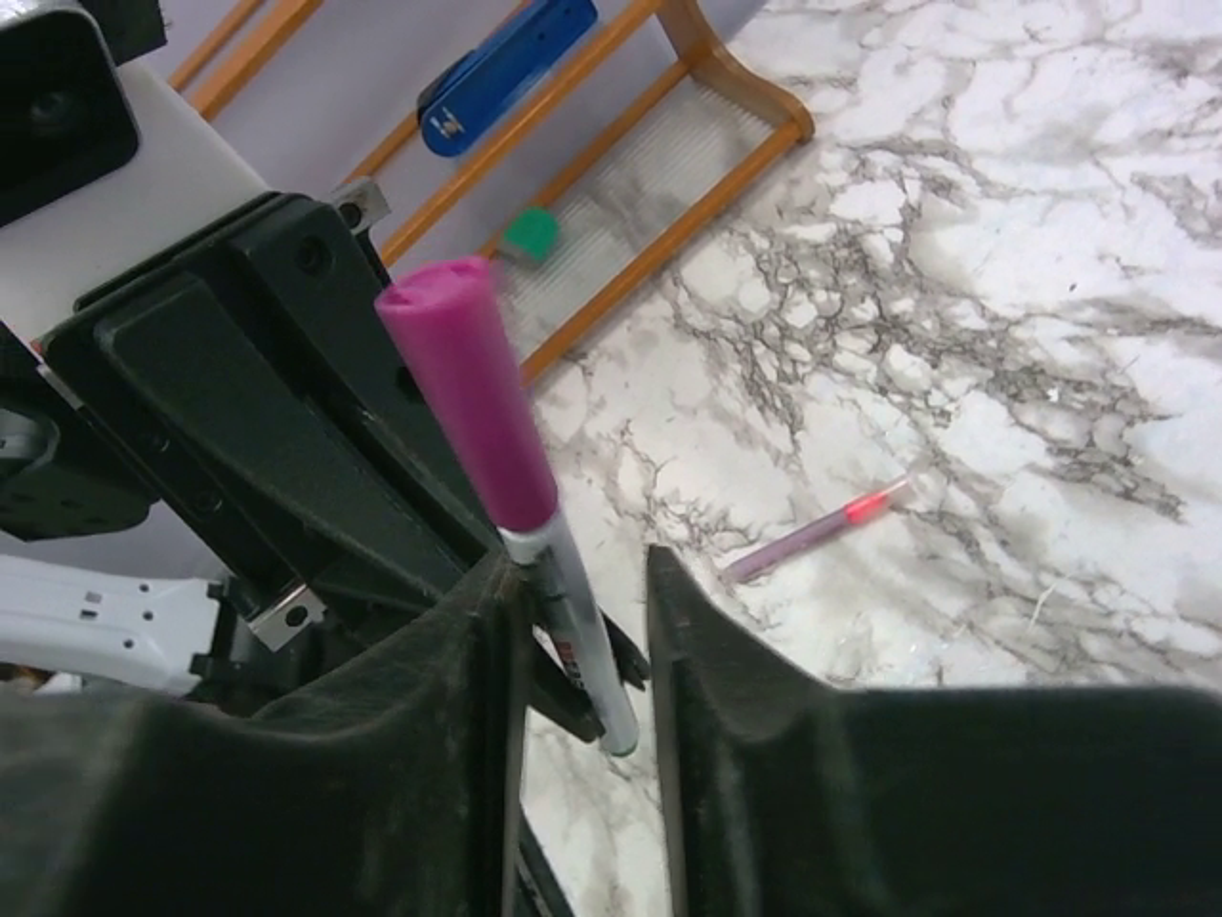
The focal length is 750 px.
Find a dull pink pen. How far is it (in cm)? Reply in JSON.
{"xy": [860, 511], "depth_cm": 43.5}
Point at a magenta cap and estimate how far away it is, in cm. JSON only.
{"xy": [440, 314], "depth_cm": 7.6}
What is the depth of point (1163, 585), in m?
0.35
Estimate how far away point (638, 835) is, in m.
0.42
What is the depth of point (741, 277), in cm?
56.6
